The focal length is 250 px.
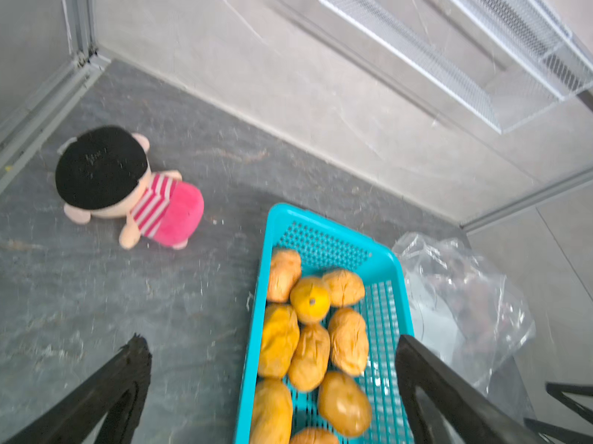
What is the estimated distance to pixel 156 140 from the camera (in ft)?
1.41

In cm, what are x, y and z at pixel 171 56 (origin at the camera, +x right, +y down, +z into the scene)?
(-26.6, -32.7, 49.0)

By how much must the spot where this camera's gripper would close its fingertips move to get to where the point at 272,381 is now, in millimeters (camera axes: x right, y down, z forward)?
(-23, 140, 220)

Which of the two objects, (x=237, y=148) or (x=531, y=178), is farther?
(x=531, y=178)

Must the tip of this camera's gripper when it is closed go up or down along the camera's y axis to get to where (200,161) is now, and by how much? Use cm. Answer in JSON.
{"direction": "up", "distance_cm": 15.6}

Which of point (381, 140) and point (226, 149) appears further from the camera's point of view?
point (381, 140)

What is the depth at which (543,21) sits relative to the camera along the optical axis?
1.404ft

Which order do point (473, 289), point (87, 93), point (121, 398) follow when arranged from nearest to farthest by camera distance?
point (121, 398)
point (87, 93)
point (473, 289)

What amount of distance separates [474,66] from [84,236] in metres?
0.73

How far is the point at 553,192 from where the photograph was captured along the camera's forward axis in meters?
0.79

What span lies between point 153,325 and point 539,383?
3.090ft

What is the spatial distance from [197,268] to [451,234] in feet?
2.64

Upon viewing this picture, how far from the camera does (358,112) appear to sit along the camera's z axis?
598 mm

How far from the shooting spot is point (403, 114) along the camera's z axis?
1.988 feet

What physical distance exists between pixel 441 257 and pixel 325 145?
37.1cm

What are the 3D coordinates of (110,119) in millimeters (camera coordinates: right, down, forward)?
(-327, -168, 401)

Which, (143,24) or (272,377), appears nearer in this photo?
(272,377)

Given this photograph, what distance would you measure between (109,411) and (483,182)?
95.6cm

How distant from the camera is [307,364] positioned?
348 millimetres

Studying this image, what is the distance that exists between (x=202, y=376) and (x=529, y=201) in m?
1.00

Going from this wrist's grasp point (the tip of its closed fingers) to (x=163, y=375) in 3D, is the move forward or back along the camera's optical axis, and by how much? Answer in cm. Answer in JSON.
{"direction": "forward", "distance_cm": 19.9}

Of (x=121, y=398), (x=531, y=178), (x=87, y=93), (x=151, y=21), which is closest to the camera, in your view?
(x=121, y=398)

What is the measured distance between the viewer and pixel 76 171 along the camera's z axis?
0.28 m

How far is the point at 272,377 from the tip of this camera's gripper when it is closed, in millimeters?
272

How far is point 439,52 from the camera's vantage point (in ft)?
1.61

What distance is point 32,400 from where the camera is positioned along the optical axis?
0.758 ft

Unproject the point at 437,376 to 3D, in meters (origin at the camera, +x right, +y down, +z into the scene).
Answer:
(0.041, 0.043, 0.080)
